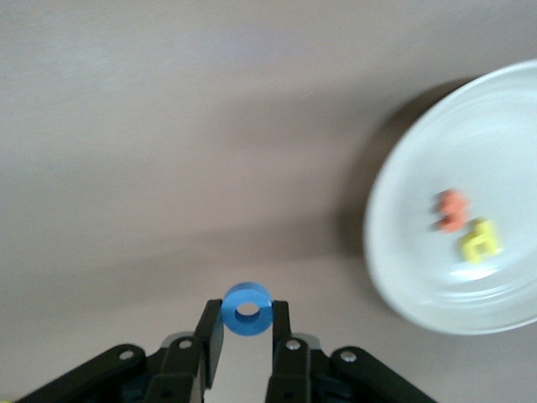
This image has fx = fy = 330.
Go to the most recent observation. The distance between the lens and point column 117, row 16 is 18.9 centimetres.
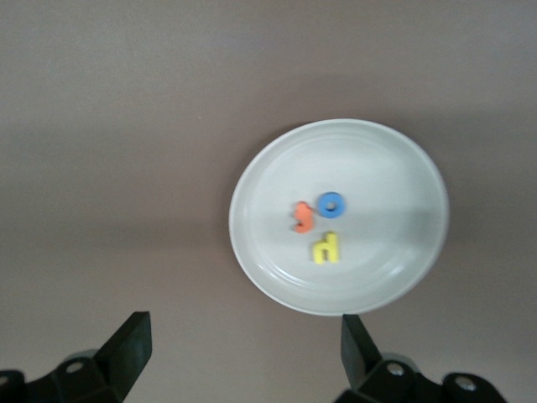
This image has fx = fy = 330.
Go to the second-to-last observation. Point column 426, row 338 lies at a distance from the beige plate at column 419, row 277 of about 7.1 centimetres.
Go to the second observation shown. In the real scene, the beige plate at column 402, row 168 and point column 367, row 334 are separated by 19.9 centimetres, point to point.
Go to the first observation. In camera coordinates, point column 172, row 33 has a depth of 19.4 centimetres.
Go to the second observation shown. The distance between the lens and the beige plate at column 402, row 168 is 29.0 centimetres.
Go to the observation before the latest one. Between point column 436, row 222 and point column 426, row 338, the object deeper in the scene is point column 426, row 338.
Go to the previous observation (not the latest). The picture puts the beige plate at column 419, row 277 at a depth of 25.2 centimetres.
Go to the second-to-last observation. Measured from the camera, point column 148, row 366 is 11.2 centimetres away.
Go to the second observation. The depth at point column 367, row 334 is 12.8 centimetres.
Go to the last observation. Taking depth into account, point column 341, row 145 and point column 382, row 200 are 6.8 centimetres apart.
